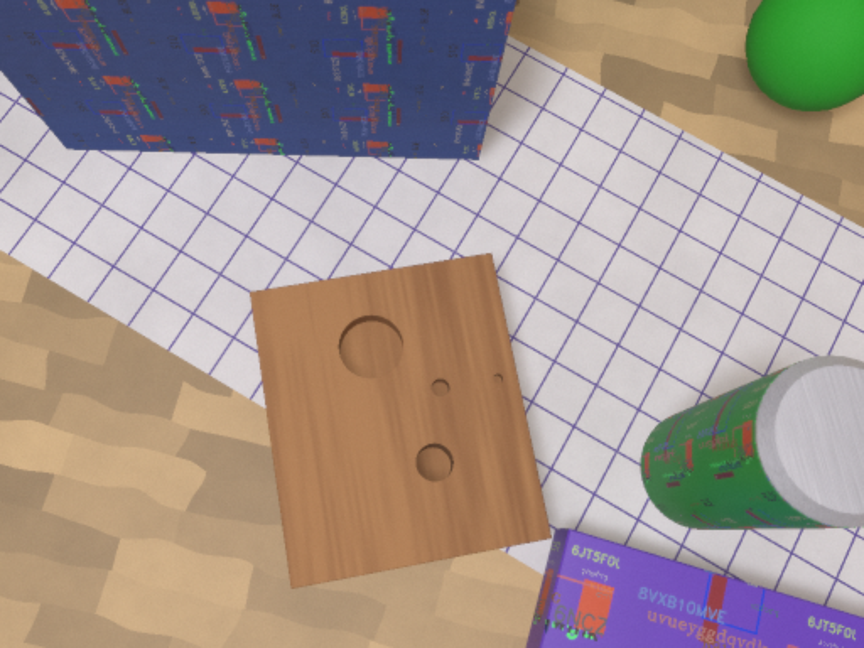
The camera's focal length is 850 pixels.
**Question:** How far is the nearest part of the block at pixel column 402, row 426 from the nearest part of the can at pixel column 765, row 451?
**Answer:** Roughly 2.0 in.

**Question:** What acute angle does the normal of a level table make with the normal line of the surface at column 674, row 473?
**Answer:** Roughly 90°.

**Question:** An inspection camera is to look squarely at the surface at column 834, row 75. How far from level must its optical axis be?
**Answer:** Roughly 29°.

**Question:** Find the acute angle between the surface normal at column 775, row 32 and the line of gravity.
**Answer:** Roughly 64°.

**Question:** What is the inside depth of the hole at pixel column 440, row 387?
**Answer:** Roughly 0.3 in.

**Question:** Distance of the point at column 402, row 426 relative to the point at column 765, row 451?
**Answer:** Roughly 5.8 in.

